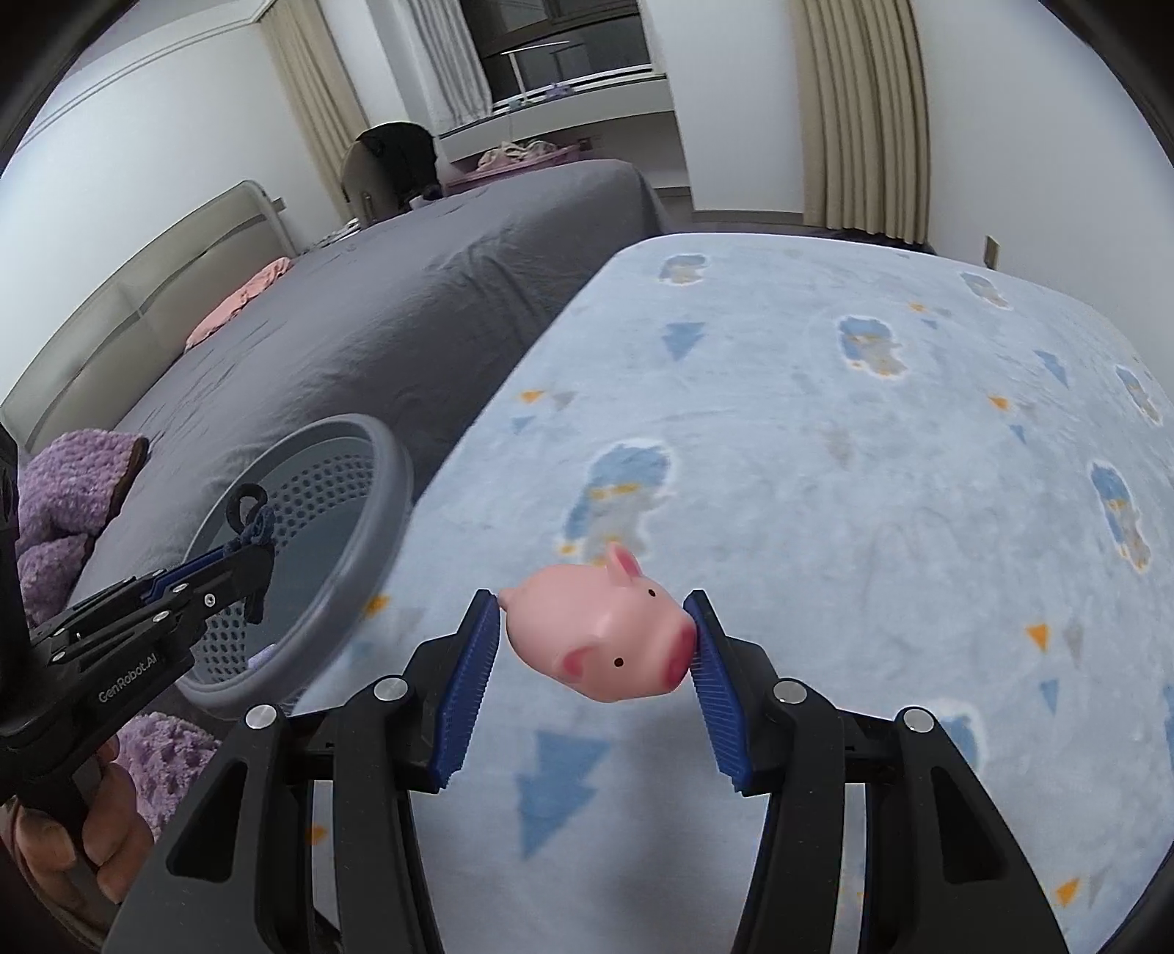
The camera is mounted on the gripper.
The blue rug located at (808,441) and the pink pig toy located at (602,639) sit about 8 inches from each other.
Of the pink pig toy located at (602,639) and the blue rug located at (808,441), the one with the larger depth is the blue rug.
